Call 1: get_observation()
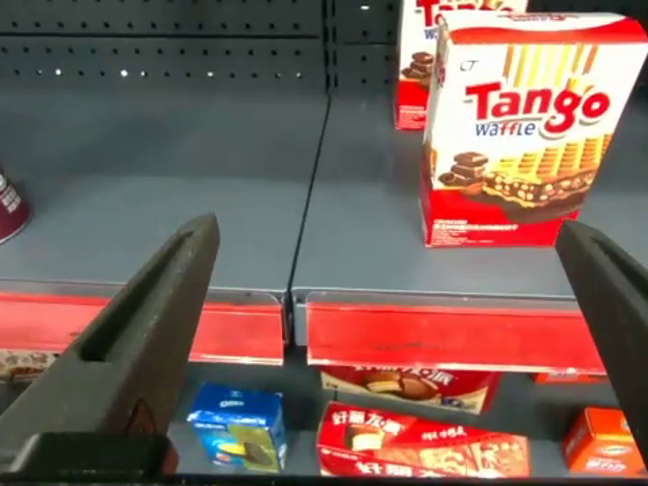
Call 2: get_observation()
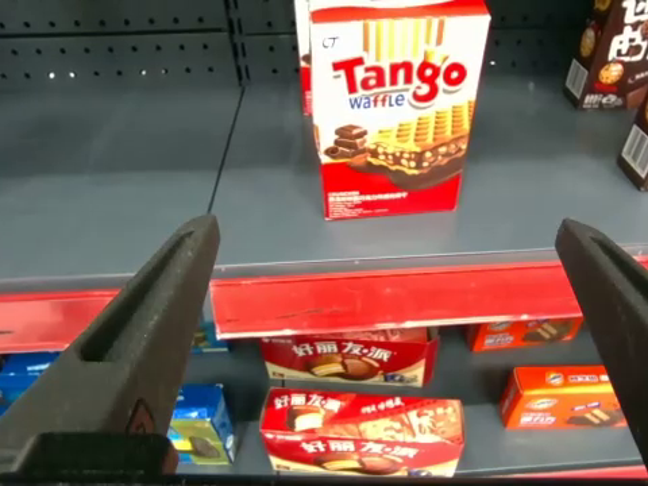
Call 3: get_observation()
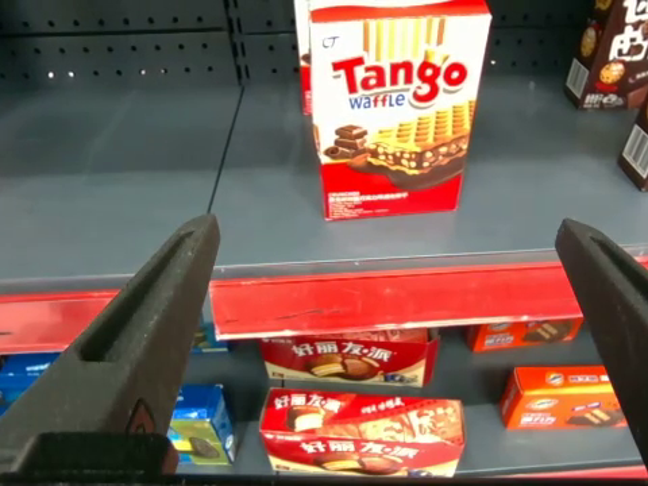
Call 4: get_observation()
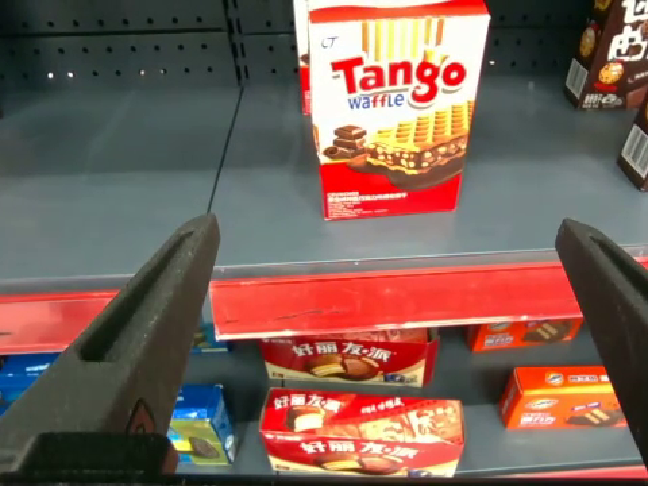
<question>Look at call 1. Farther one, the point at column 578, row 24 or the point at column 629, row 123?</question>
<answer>the point at column 629, row 123</answer>
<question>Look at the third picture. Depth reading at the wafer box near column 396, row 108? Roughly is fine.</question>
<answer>26 centimetres</answer>
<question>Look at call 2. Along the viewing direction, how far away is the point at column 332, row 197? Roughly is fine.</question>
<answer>30 centimetres</answer>
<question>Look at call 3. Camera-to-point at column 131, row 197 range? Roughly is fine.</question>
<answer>35 centimetres</answer>
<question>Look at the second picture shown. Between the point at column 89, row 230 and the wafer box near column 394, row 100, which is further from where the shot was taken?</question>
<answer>the point at column 89, row 230</answer>
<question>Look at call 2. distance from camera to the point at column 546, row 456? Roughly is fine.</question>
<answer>54 centimetres</answer>
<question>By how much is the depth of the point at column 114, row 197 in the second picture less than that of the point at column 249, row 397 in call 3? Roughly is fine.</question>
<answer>27 centimetres</answer>
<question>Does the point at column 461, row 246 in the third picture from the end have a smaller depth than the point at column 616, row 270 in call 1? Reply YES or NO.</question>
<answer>NO</answer>
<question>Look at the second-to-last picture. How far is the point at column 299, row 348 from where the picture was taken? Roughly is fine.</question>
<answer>60 centimetres</answer>
